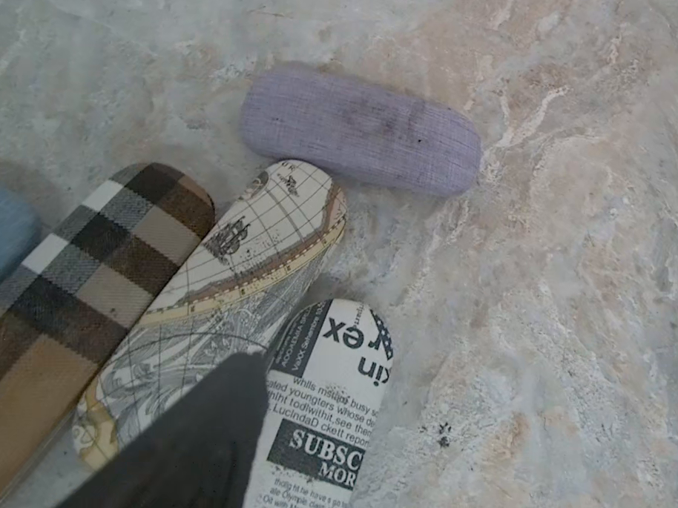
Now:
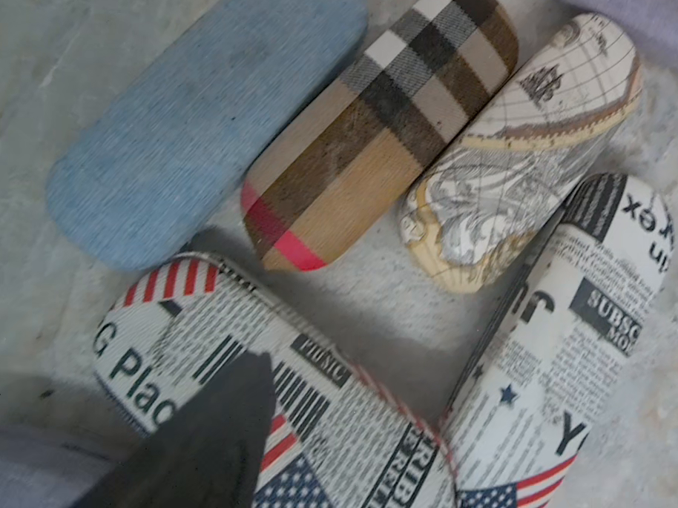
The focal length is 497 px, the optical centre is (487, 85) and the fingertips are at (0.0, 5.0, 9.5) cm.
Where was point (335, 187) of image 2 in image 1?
out of view
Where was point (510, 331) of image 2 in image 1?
out of view
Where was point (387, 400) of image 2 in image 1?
out of view
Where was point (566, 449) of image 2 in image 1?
out of view
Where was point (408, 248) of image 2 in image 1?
[82, 460]
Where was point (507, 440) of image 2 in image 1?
out of view
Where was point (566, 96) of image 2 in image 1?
[254, 243]
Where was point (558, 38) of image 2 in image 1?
[247, 192]
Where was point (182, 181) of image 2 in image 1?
out of view
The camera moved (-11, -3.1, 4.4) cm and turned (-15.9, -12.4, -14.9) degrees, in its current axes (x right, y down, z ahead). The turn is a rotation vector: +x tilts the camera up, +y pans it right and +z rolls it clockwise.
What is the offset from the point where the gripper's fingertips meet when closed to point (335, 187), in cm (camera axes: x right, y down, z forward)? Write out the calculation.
Match in image 1: out of view, so can't triangulate
Depth by eye ≈ 22.0 cm
Right of the camera ≈ -6.7 cm
Down from the camera ≈ 4.2 cm
Offset = (right, down, depth) - fingertips = (-6.7, 4.2, 22.0) - (0.0, 5.0, 9.5) = (-6.7, -0.8, 12.5) cm
Between the fingers? no
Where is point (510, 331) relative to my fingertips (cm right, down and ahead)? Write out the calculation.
Match in image 1: out of view, so can't triangulate
Depth by eye ≈ 21.8 cm
Right of the camera ≈ 1.1 cm
Down from the camera ≈ 10.0 cm
Offset = (right, down, depth) - fingertips = (1.1, 10.0, 21.8) - (0.0, 5.0, 9.5) = (1.1, 5.0, 12.3) cm
Between the fingers? no
